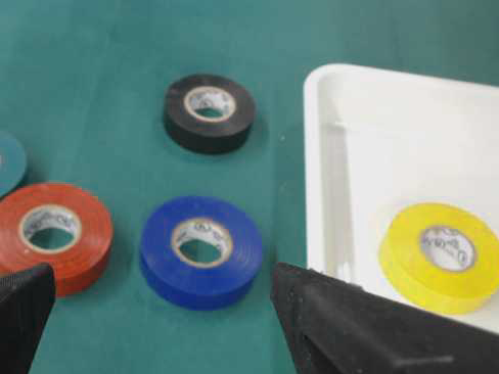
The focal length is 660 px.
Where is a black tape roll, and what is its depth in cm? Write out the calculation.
Pixel: (219, 132)
Edges: (165, 113), (254, 113)
Span in the image = 254 - 165 = 89 px
Physical span ≈ 6.3 cm
Distance = focal length · physical span / span in the image = 660 · 6.3 / 89 = 46.7 cm
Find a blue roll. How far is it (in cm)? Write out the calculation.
Pixel: (192, 285)
Edges: (142, 233), (257, 271)
Span in the image = √((257 - 142)² + (271 - 233)²) = 121 px
Physical span ≈ 7.1 cm
Distance = focal length · physical span / span in the image = 660 · 7.1 / 121 = 38.7 cm
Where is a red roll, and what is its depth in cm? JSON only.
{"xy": [49, 204], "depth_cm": 40.1}
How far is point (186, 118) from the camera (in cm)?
45.9
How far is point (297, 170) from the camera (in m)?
0.46
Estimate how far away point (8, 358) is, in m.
0.13
